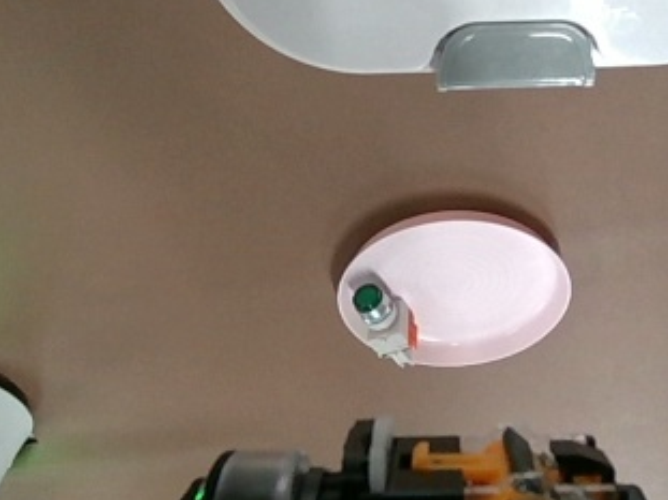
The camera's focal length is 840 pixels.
Can you tell if the spot at 269,230 is closer to the camera than the spot at 368,359?
A) Yes B) No
A
Is the spot at 647,290 at less than 20 inches from the camera?
A) No B) Yes
A
What distance separates the spot at 634,314 from the camera?
A) 26.7 inches B) 60.4 inches C) 40.2 inches
A
I want to know how far the spot at 1,37 is from the camera.
A) 3.7 inches B) 11.5 inches C) 20.3 inches D) 6.5 inches
C
